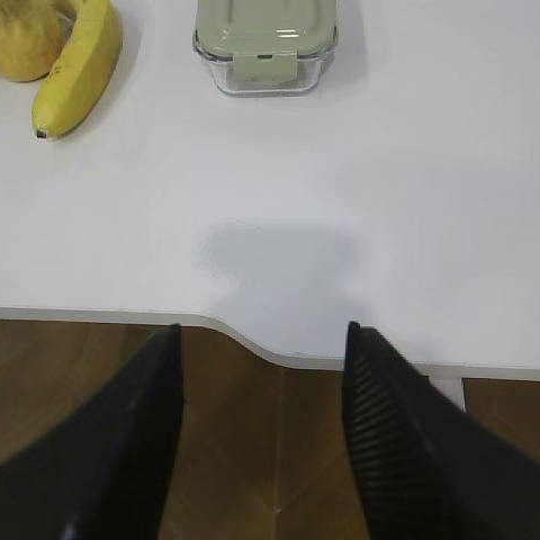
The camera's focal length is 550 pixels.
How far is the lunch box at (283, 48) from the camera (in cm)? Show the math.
Real size ≈ 10.3 cm
Edge pixels: (194, 48), (335, 48)
Apparent size = 335 − 194 = 141 px
Distance = focal length × real size / apparent size = 550 × 10.3 / 141 = 40.2 cm
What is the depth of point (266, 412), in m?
1.131
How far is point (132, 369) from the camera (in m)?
0.097
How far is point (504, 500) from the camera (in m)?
0.062
